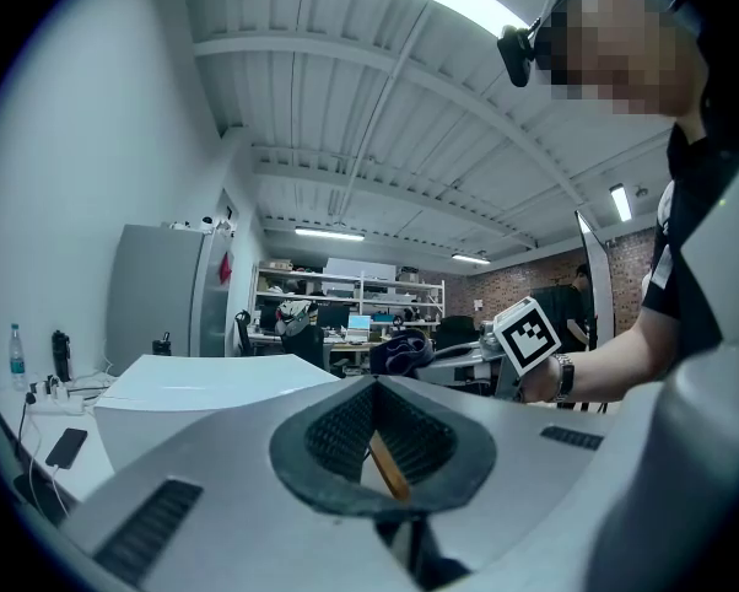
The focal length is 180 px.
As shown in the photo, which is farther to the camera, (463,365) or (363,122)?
(363,122)

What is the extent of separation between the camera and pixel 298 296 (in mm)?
3241

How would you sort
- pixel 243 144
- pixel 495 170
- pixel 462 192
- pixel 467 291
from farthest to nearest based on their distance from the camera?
1. pixel 467 291
2. pixel 462 192
3. pixel 495 170
4. pixel 243 144

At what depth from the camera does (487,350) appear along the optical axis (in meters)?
0.218

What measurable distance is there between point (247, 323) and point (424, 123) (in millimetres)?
2845

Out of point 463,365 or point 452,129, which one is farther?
point 452,129

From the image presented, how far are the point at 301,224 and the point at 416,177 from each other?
94.09 inches

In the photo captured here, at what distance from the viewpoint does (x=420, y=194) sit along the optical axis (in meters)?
2.414

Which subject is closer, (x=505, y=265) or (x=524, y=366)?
(x=524, y=366)

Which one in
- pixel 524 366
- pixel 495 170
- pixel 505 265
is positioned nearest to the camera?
pixel 524 366

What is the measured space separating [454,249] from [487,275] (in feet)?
4.128

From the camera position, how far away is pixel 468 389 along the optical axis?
0.228 meters

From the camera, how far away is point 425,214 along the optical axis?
2.951m

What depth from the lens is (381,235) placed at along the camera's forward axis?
12.748 ft

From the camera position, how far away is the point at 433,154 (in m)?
1.676

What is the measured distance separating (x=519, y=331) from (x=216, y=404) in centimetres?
42.4

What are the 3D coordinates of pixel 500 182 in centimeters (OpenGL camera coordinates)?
(173.4, 149.4, -189.0)

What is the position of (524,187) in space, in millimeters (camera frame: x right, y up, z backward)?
(2130, 1471, -1838)

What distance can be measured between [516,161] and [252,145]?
302.3 centimetres

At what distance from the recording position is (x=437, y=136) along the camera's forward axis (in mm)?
1439

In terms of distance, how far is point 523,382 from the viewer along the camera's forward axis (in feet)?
0.606

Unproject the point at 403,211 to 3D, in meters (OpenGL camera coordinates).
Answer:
(0.576, 1.440, -2.955)

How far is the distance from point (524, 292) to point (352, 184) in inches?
170.26
